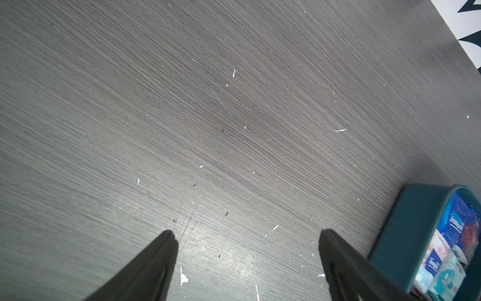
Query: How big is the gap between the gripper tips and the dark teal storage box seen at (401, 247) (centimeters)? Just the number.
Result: 29
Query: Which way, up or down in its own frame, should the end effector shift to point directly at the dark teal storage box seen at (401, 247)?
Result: down
